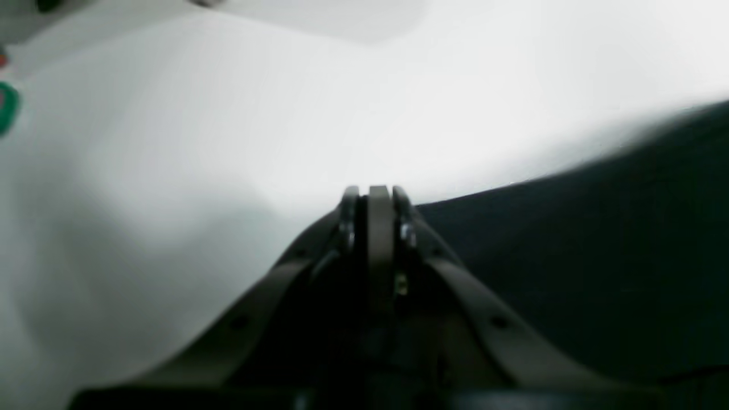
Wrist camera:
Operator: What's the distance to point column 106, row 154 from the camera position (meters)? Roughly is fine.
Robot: 0.24
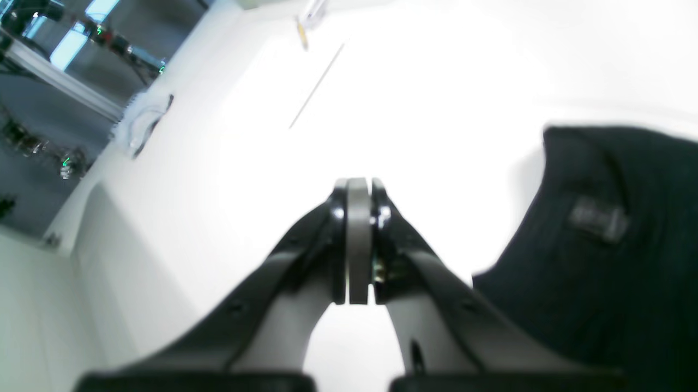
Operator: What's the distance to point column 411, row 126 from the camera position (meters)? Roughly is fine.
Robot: 0.37
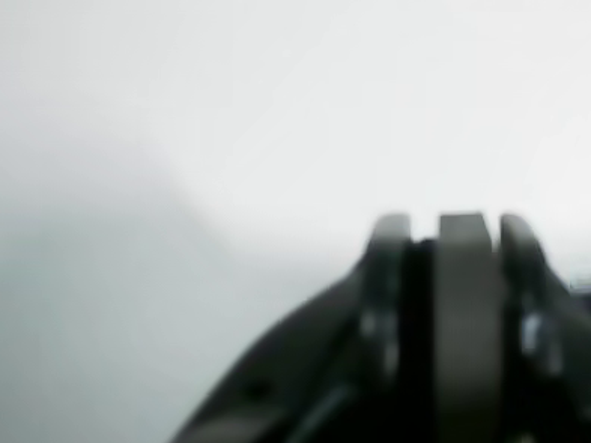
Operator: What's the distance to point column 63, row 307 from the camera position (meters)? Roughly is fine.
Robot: 0.20
